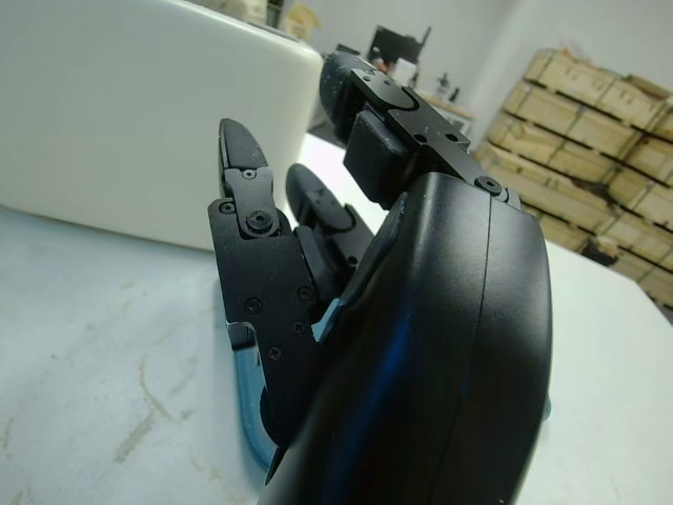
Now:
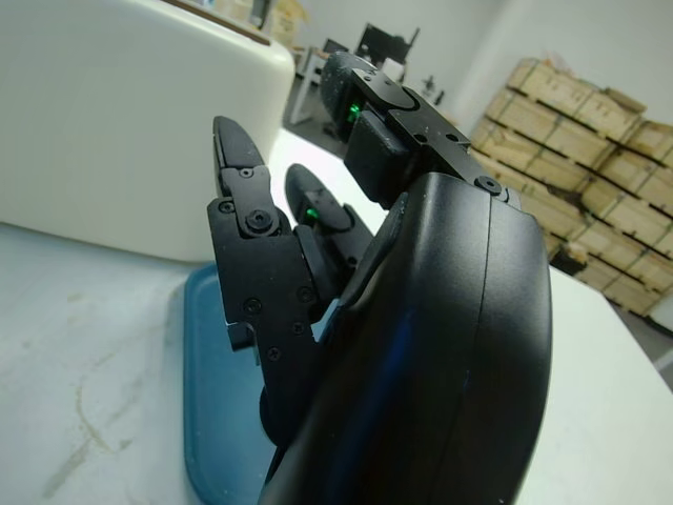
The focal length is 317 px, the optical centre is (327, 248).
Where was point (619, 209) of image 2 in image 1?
[649, 199]
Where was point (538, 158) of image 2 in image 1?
[561, 150]
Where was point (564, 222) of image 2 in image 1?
[591, 215]
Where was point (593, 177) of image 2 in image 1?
[619, 167]
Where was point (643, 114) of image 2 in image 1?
[668, 100]
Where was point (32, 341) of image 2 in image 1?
[95, 323]
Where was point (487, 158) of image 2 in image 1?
[507, 153]
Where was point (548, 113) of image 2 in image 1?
[569, 103]
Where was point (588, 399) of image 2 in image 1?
[627, 384]
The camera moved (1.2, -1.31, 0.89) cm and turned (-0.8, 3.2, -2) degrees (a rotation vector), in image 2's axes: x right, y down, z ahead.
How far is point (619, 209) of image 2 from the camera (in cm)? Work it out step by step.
Same point in image 1: (649, 199)
Lens distortion: too large to triangulate
Depth by eye: about 249.7 cm
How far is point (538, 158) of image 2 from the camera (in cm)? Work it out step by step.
Same point in image 1: (561, 150)
Lens distortion: small
Without the rotation = (561, 150) rotated by (0.8, -3.2, 2) degrees = (539, 157)
Disparity in x = 539 - 538 = 1 px, too small to triangulate
Depth by eye: about 273.2 cm
